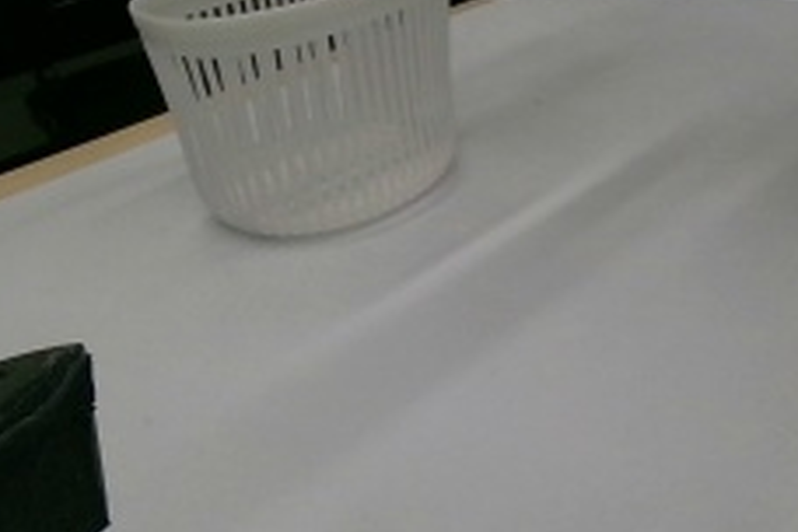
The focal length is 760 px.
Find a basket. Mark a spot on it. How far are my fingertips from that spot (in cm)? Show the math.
Where the fingertips would meet: pixel (485, 421), depth ≈ 11.4 cm
Basket: pixel (299, 40), depth ≈ 28.3 cm
Ahead = object depth − fingertip depth = 28.3 − 11.4 = 16.9 cm
Right of the fingertips ≈ -5.5 cm
Down from the fingertips ≈ -13.1 cm
Total distance = √(ahead² + right² + down²) = √(16.9² + (-5.5)² + (-13.1)²) = 22.1 cm
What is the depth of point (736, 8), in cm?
55.6
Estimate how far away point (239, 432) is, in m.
0.238
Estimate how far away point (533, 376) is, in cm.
24.6
